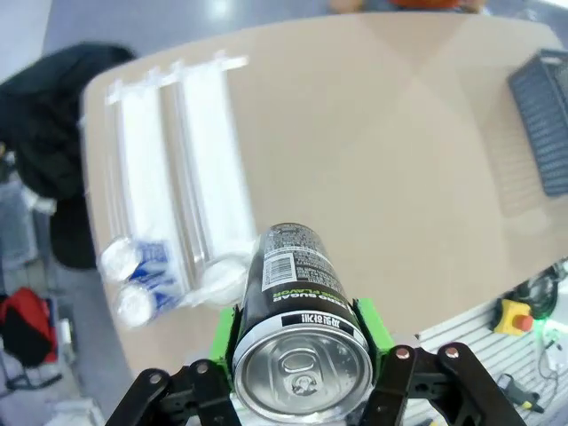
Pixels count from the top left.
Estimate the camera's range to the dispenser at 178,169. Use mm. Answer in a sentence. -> The camera is separated from the dispenser at 178,169 by 479 mm.
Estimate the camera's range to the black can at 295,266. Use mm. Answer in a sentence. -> The camera is separated from the black can at 295,266 by 146 mm.
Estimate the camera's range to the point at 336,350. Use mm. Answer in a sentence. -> The camera is separated from the point at 336,350 by 106 mm.
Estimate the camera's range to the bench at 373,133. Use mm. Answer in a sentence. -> The camera is separated from the bench at 373,133 by 505 mm.
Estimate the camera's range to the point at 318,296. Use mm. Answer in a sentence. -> The camera is separated from the point at 318,296 by 120 mm.
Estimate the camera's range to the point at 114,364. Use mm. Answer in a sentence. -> The camera is separated from the point at 114,364 by 1301 mm.
